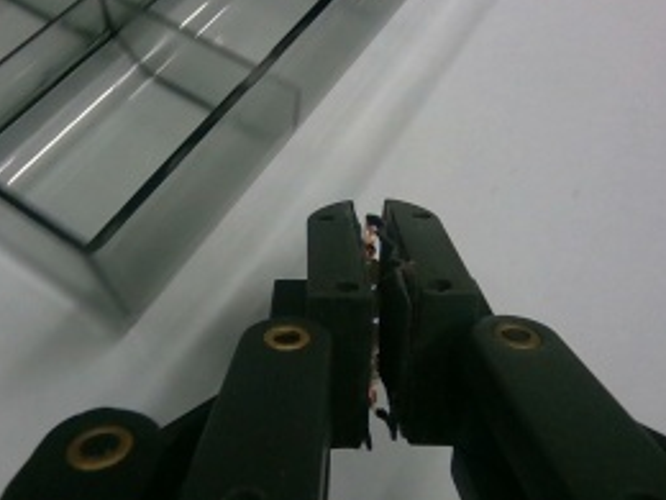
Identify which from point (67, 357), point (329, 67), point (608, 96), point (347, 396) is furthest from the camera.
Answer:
point (608, 96)

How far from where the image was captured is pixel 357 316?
75 mm

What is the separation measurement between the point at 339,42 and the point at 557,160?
7.1 cm

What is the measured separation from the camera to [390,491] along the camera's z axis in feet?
0.384

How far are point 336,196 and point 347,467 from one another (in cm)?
6.6

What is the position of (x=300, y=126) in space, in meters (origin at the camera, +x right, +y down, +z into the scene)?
(-0.009, -0.035, 0.155)

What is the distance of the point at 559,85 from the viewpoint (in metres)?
0.172

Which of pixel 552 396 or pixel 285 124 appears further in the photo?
pixel 285 124

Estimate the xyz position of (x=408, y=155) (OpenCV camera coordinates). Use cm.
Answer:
(2.1, -2.6, 15.5)

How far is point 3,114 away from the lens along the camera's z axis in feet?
0.475

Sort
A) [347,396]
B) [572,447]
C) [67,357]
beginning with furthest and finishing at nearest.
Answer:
[67,357]
[347,396]
[572,447]

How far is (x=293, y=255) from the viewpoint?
0.138 m

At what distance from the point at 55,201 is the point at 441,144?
0.104 metres

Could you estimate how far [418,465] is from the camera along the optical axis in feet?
0.393

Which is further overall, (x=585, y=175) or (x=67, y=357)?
(x=585, y=175)

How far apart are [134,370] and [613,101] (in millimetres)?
157

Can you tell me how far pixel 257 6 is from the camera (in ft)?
0.562

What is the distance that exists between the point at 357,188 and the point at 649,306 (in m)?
0.079

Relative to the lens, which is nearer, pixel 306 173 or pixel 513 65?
pixel 306 173

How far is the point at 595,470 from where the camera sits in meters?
0.050

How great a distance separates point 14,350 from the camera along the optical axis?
0.121 metres

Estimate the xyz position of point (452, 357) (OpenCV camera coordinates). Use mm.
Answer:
(16, 14, 75)

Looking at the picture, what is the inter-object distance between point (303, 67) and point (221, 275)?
0.052 metres
